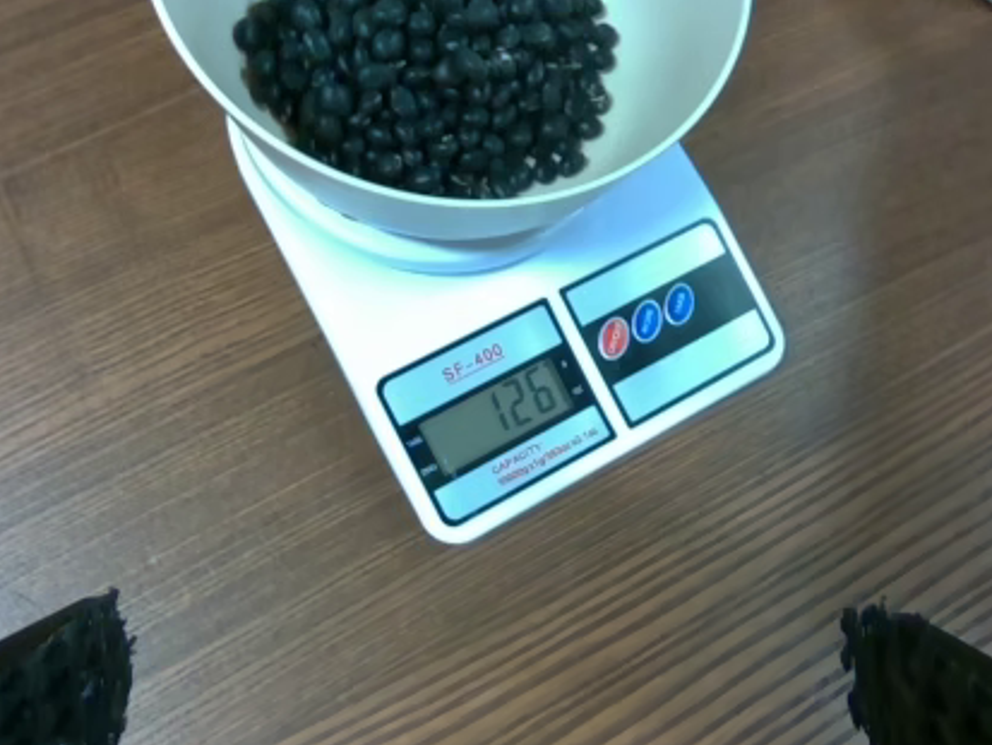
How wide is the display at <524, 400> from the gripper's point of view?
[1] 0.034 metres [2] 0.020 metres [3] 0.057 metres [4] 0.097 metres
2
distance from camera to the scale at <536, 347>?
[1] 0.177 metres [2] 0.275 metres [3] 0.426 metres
2
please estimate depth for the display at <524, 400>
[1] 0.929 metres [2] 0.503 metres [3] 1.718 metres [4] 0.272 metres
4
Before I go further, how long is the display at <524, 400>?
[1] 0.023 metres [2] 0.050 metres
2
